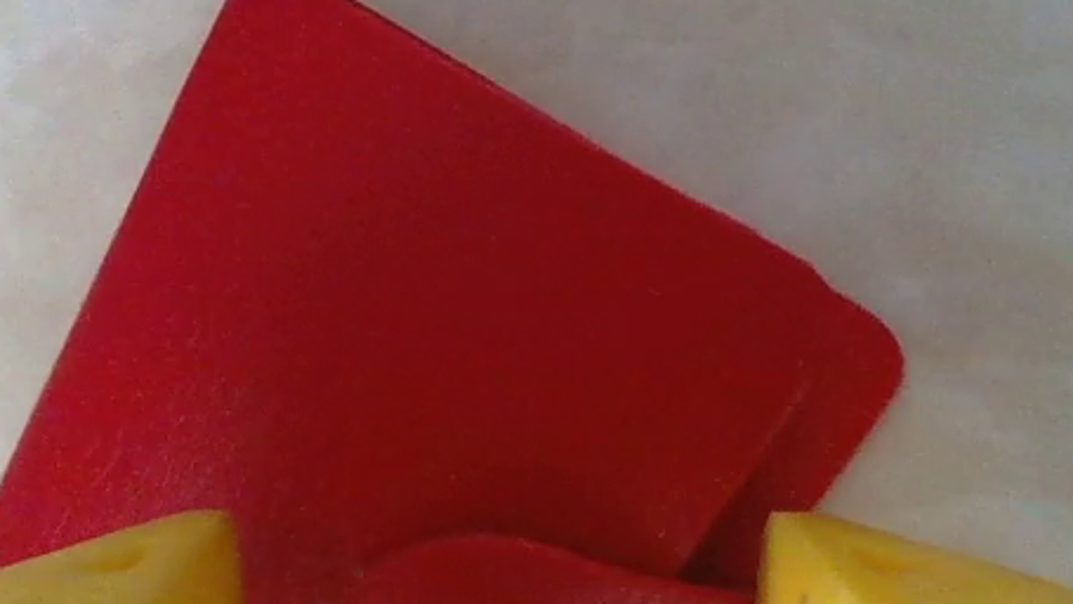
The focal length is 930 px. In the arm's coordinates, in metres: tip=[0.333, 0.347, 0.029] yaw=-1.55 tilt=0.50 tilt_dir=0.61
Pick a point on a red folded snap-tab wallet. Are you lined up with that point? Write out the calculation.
Red folded snap-tab wallet: at (446, 340)
Where the gripper would land: (502, 558)
Error right in the picture ~ -0.006 m
Error up in the picture ~ 0.022 m
Picture right, in the arm's axes = (cos(yaw), sin(yaw)) = (cos(-1.55), sin(-1.55)) = (0.021, -1.000)
Picture up, in the arm's axes = (-sin(yaw), cos(yaw)) = (1.000, 0.021)
Move = error right * picture right + error up * picture up = -0.006 * (0.021, -1.000) + 0.022 * (1.000, 0.021) = (0.022, 0.006) m
New position = tip + move = (0.333, 0.347) + (0.022, 0.006) = (0.355, 0.353) m
Distance to move = sqrt(0.022**2 + 0.006**2) = 0.023 m
Lined up (within 0.02 m)? 0.023 >= 0.02, so no
